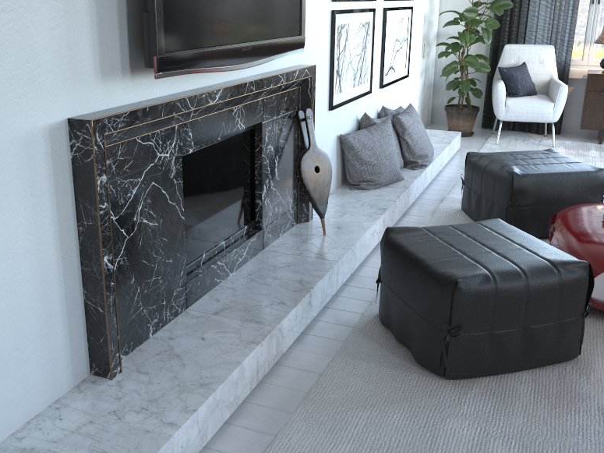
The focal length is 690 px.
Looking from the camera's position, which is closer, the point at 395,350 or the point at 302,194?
the point at 395,350

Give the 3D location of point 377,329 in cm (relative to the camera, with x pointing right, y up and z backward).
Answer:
(29, -40, -268)

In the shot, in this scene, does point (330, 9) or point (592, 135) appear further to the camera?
point (592, 135)

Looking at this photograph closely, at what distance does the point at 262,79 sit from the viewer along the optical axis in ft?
8.93

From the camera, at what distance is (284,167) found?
3182 millimetres

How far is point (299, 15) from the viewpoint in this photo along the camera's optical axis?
2.89 meters

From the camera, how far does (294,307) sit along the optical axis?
2510 mm

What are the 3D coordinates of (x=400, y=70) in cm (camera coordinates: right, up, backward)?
(72, 115, -510)

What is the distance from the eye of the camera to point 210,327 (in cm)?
235

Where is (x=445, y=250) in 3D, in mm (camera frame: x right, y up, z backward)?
(508, -85, -2470)

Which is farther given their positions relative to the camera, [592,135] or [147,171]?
[592,135]

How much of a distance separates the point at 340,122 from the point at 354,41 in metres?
0.47

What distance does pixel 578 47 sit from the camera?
6431 mm

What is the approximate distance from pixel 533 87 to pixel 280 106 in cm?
385

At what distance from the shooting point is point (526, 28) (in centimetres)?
645

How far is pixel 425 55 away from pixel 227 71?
14.7 ft

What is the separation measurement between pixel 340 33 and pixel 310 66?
2.13ft

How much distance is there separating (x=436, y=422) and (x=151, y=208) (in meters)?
1.10

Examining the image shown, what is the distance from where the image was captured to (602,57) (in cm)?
638

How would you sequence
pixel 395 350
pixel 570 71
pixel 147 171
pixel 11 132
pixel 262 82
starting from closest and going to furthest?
pixel 11 132 < pixel 147 171 < pixel 395 350 < pixel 262 82 < pixel 570 71

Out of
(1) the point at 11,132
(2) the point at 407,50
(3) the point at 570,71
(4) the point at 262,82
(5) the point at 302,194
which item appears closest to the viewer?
(1) the point at 11,132

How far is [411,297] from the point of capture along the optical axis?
2.44 m

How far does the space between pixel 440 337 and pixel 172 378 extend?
35.1 inches
